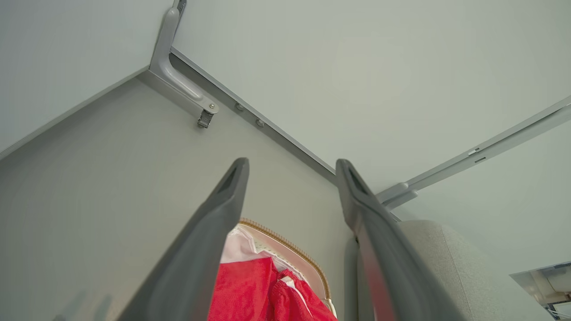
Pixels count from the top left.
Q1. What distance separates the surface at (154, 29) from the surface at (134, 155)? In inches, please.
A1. 11.4 in

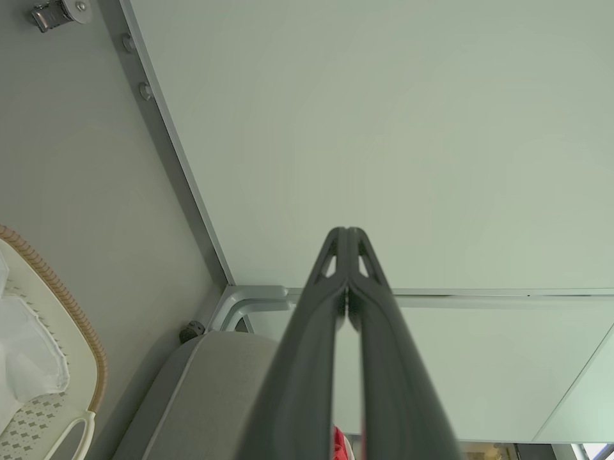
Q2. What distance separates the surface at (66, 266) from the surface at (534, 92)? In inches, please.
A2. 33.3 in

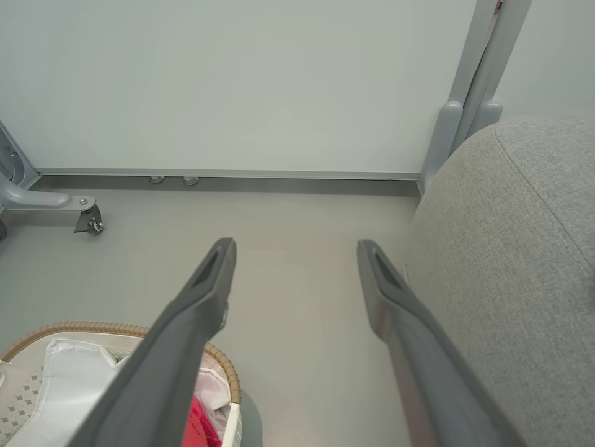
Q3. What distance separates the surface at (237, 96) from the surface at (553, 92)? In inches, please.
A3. 22.0 in

